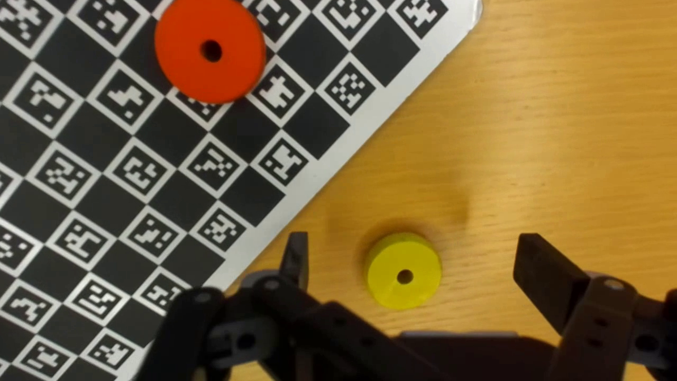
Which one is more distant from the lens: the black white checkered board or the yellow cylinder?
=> yellow cylinder
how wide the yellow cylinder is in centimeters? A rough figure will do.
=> 4
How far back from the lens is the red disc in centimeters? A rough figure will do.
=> 14
